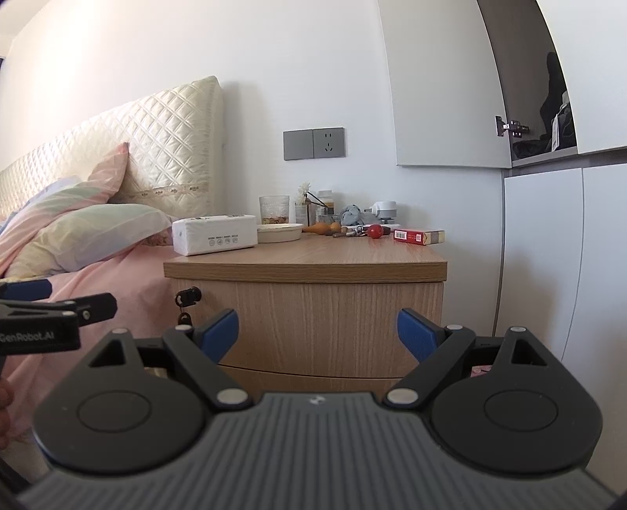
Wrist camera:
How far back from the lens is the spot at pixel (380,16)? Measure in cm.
66.9 centimetres
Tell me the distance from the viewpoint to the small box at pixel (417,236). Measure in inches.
18.4 inches
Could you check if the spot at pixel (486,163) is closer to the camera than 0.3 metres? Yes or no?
no
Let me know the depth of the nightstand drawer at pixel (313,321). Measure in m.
0.375 metres
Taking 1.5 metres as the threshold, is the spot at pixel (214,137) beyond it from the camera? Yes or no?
no
